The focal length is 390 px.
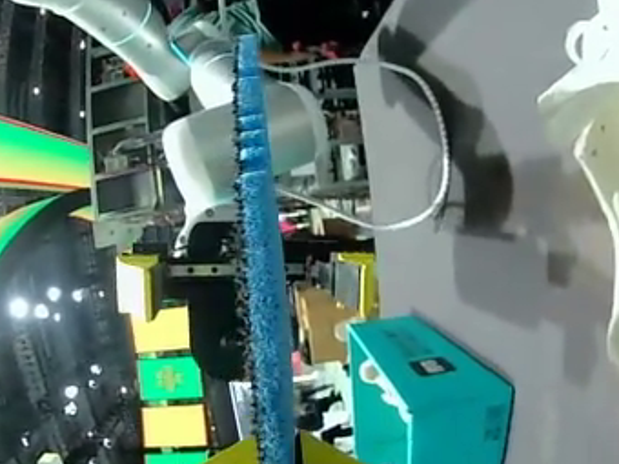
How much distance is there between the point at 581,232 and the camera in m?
0.280

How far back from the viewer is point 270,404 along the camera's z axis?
0.066m

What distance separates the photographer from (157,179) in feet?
7.525

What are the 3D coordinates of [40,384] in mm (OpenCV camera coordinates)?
(-4258, 2225, 4631)

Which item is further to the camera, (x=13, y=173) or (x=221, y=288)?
(x=13, y=173)

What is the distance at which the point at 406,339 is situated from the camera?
24.02 inches

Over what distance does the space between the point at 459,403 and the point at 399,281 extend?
17.69 inches

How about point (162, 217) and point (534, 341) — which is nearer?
point (534, 341)

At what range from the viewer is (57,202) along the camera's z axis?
5.159m

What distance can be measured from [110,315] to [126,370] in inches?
46.01

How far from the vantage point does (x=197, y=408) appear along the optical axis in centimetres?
669.2

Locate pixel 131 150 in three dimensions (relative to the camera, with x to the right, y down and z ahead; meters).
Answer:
(-1.089, -0.542, 2.189)

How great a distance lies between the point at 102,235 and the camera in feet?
20.694

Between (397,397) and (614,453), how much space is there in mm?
268

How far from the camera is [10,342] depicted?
418.6 cm

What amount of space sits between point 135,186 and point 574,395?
2403 mm

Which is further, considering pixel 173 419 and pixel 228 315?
pixel 173 419
